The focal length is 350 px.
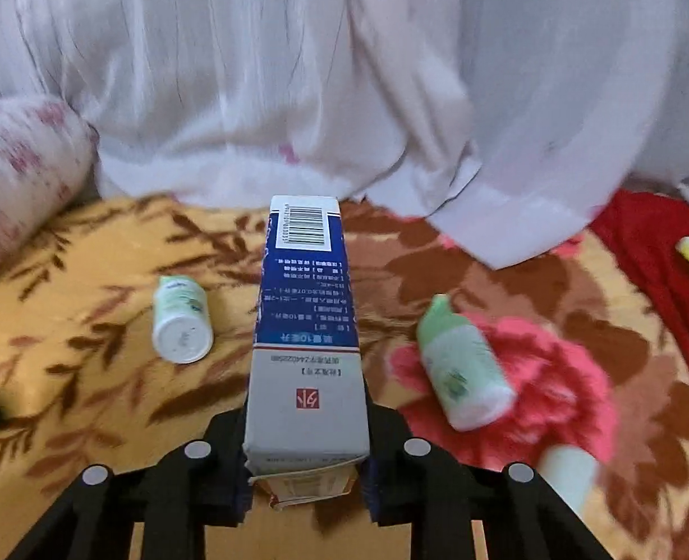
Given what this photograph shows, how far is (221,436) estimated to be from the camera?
79mm

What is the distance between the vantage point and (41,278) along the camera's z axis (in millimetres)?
331

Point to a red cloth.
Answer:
[665,271]

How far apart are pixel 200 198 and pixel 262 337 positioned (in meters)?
0.43

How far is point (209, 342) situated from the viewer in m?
0.24

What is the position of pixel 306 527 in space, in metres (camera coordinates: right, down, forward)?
(-0.019, 0.142, 0.161)

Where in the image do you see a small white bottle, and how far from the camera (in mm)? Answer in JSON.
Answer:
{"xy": [567, 476], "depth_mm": 145}

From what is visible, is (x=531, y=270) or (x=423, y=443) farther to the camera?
(x=531, y=270)

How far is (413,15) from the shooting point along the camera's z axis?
26.9 centimetres

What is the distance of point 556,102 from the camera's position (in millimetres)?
307

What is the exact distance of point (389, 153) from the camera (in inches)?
16.14

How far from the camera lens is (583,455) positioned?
151 millimetres

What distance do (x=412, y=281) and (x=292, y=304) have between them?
24.5 centimetres

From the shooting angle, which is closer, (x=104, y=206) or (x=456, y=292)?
(x=456, y=292)

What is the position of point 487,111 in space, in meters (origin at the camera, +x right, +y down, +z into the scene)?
(0.184, -0.212, 0.372)

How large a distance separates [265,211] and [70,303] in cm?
26.8

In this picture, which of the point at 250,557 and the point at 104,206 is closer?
the point at 250,557

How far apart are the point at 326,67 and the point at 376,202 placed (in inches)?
7.10

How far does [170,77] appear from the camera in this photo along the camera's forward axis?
0.37 metres

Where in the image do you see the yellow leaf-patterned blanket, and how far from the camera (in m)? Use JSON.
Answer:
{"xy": [82, 361], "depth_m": 0.234}
